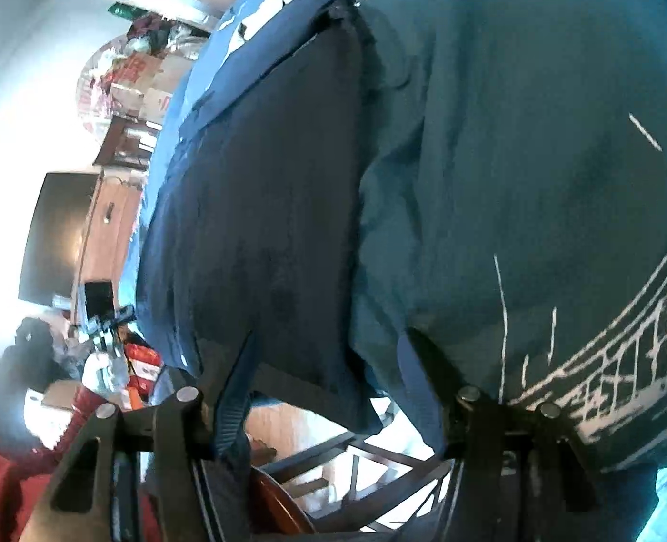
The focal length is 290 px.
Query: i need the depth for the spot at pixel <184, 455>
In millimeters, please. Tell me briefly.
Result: The estimated depth of the spot at pixel <184, 455> from the camera is 50 millimeters.
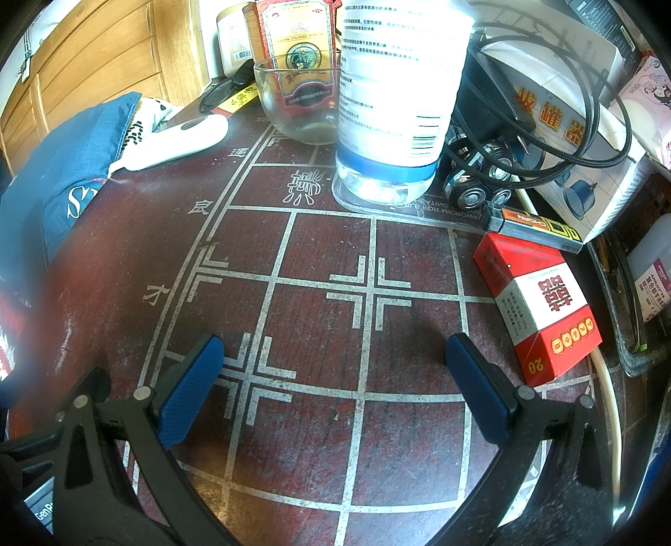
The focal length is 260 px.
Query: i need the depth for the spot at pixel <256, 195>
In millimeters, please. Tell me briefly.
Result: The estimated depth of the spot at pixel <256, 195> from the camera is 309 millimeters.
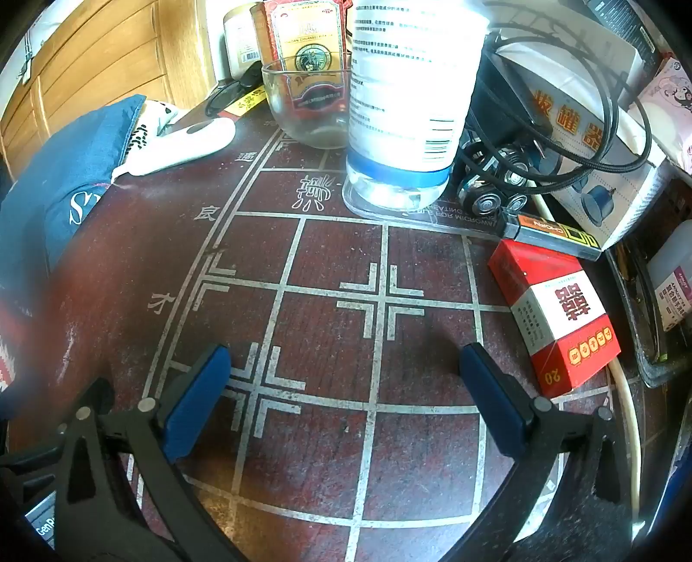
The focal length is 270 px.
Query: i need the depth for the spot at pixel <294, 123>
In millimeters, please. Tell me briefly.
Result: The estimated depth of the spot at pixel <294, 123> from the camera is 208 millimeters.
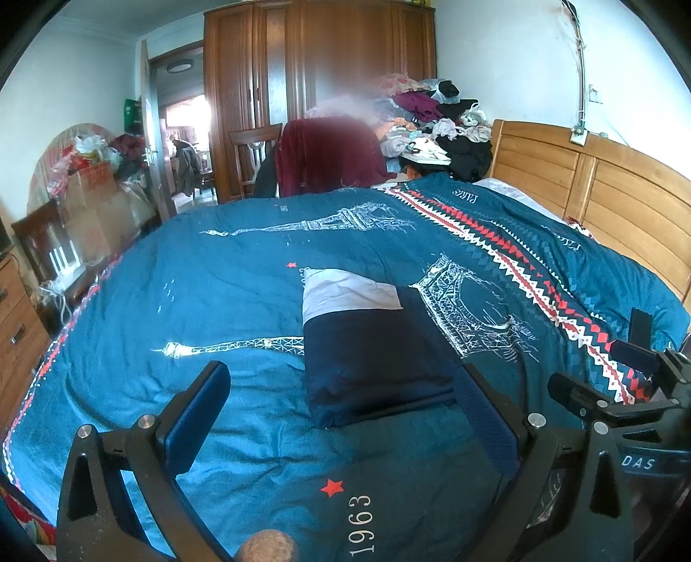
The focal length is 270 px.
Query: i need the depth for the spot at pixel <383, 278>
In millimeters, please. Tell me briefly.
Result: The estimated depth of the spot at pixel <383, 278> from the camera is 639 millimeters.
